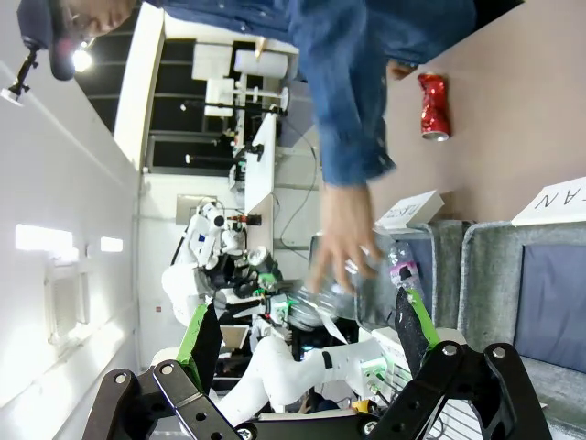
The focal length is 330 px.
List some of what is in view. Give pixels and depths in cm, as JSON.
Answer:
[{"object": "red can", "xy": [432, 104], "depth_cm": 55.3}]

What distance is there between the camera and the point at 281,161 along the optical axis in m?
2.313

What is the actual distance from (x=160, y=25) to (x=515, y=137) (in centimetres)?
732.6

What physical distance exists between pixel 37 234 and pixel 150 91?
465.7cm

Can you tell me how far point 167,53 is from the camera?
19.550 ft

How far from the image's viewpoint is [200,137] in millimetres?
5957

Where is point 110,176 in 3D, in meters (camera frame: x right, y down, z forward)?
(-2.427, -0.658, 3.941)

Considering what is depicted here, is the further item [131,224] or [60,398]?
[131,224]

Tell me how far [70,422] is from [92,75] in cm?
575.5

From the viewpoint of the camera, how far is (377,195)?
0.827m

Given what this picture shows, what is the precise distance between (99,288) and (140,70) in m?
4.429

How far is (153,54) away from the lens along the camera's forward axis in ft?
18.548

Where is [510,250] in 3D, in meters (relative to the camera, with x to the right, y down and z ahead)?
(0.308, 0.035, 0.403)

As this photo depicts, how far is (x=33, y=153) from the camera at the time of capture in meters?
1.882

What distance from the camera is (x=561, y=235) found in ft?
1.059

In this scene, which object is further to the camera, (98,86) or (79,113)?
(98,86)

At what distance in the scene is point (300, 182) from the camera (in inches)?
96.93
